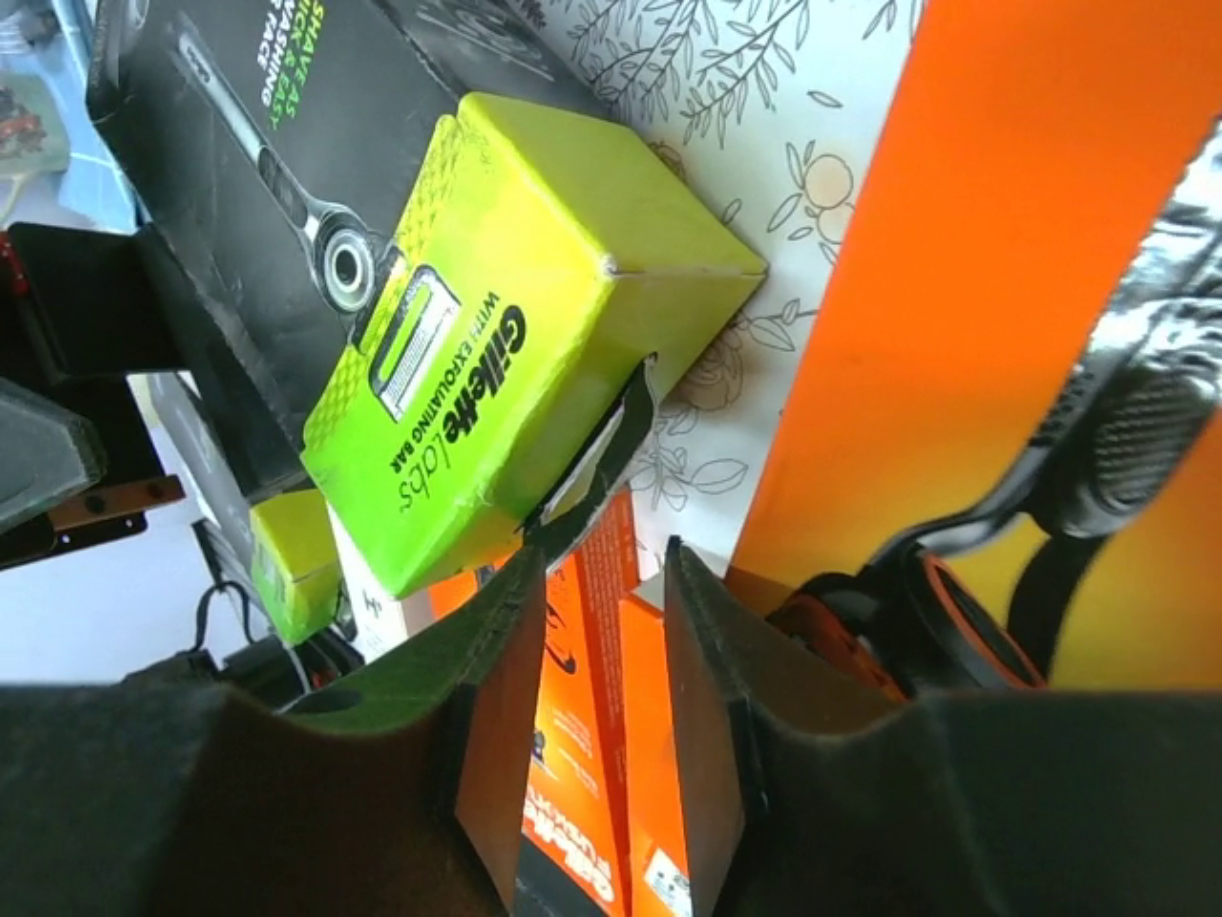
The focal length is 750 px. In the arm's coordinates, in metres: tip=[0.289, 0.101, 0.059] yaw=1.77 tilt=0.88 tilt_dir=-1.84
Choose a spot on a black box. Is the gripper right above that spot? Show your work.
Black box: pixel (264, 125)
Going straight down, the gripper lands at: (760, 477)
Error right in the picture ≈ -0.098 m
Error up in the picture ≈ 0.075 m
Picture right, in the arm's axes = (cos(yaw), sin(yaw)) = (cos(1.77), sin(1.77)) = (-0.198, 0.980)
Picture up, in the arm's axes = (-sin(yaw), cos(yaw)) = (-0.980, -0.198)
Move = error right × picture right + error up × picture up = -0.098 × (-0.198, 0.980) + 0.075 × (-0.980, -0.198) = (-0.054, -0.111) m
New position = tip + move = (0.289, 0.101) + (-0.054, -0.111) = (0.235, -0.010) m
Length of the move = √((-0.054)² + (-0.111)²) = 0.123 m
Lined up (within 0.02 m)? 0.123 ≥ 0.02, so no
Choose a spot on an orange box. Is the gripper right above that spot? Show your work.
Orange box: pixel (1045, 125)
Going straight down, the gripper lands at: (760, 477)
Error right in the picture ≈ 0.053 m
Error up in the picture ≈ 0.082 m
Picture right, in the arm's axes = (cos(yaw), sin(yaw)) = (cos(1.77), sin(1.77)) = (-0.198, 0.980)
Picture up, in the arm's axes = (-sin(yaw), cos(yaw)) = (-0.980, -0.198)
Move = error right × picture right + error up × picture up = 0.053 × (-0.198, 0.980) + 0.082 × (-0.980, -0.198) = (-0.091, 0.036) m
New position = tip + move = (0.289, 0.101) + (-0.091, 0.036) = (0.198, 0.137) m
Length of the move = √((-0.091)² + 0.036²) = 0.098 m
Lined up (within 0.02 m)? 0.098 ≥ 0.02, so no
